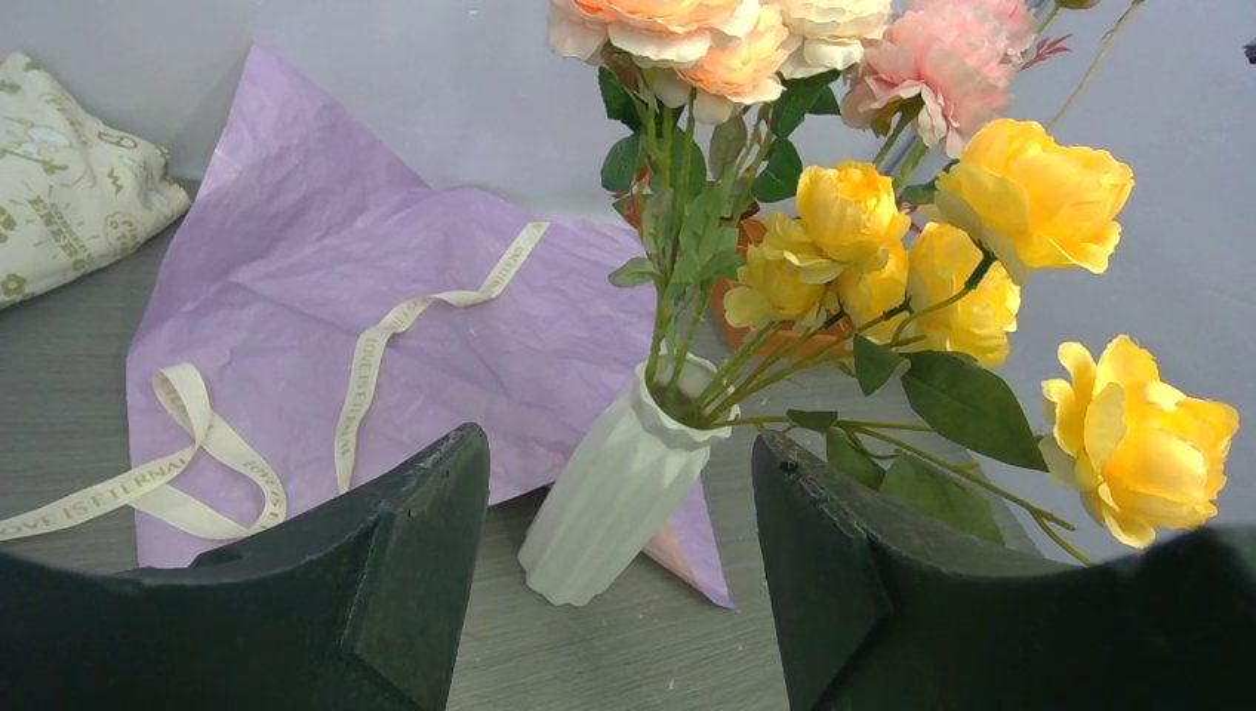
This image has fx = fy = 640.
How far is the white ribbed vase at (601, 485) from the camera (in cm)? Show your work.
Actual size ≈ 8.0 cm
Endpoints: (567, 460), (659, 530)
Size in pixels = sqrt((659 - 567)^2 + (530 - 460)^2) = 116 px
Distance = focal length * actual size / size in pixels = 640 * 8.0 / 116 = 44.1 cm
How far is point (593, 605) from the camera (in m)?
0.53
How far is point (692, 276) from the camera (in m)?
0.31
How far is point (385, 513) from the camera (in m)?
0.09
